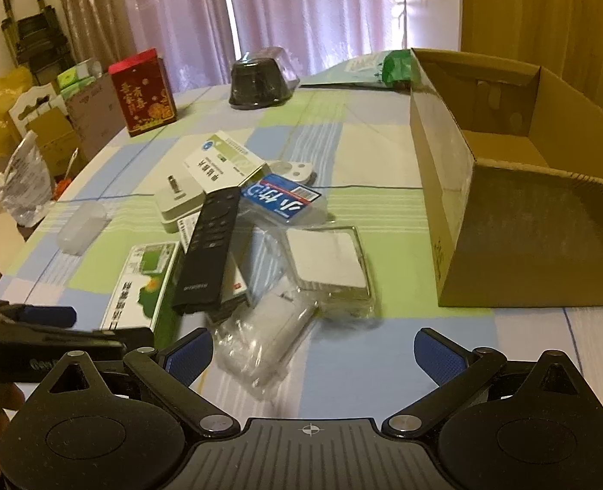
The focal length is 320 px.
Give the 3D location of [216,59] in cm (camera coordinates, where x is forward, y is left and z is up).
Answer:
(139.0, 42.8, 92.9)

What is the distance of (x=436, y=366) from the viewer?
4.11 inches

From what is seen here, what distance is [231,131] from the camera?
1.673 ft

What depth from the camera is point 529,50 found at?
1.692 feet

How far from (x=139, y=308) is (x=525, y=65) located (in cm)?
55.3

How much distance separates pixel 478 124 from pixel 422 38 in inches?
31.70

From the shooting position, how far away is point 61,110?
882 millimetres

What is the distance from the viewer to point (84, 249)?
346 millimetres

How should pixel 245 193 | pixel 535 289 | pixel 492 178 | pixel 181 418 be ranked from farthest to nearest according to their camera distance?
1. pixel 245 193
2. pixel 535 289
3. pixel 492 178
4. pixel 181 418

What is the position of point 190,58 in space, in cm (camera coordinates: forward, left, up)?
(138.4, 56.9, 95.5)

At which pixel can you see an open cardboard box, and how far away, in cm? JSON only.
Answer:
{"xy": [527, 223], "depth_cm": 16.1}

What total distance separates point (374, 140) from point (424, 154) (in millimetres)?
129

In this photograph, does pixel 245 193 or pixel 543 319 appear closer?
pixel 543 319

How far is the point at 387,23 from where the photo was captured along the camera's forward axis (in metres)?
1.162

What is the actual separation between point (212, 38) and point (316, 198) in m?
1.471

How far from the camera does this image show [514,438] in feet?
0.142

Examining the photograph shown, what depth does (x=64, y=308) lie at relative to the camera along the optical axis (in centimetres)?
19.7

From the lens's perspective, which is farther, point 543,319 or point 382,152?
point 382,152
